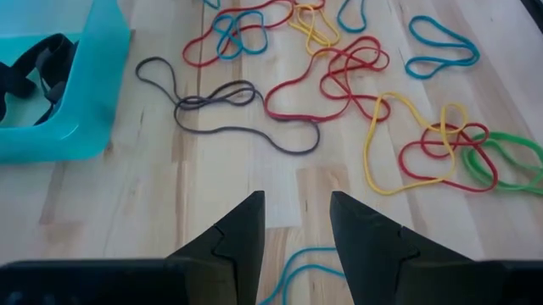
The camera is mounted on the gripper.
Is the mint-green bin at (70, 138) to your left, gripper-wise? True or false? True
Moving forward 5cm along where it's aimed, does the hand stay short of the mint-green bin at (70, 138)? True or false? True
